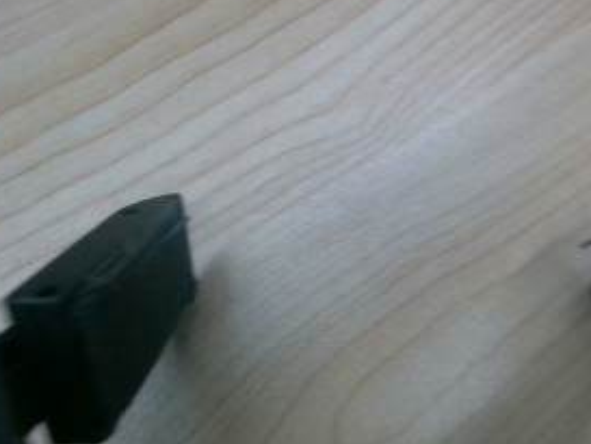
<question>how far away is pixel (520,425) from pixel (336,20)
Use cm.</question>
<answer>It comes to 10.6 centimetres.</answer>
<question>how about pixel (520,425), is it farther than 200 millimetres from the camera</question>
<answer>no</answer>
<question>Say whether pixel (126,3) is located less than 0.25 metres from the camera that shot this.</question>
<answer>yes</answer>
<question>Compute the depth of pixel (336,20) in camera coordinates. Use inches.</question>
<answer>Roughly 4.9 inches.</answer>
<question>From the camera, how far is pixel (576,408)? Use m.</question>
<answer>It's 0.080 metres away.</answer>
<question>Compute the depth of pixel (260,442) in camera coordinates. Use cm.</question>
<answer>Estimated at 8.7 centimetres.</answer>
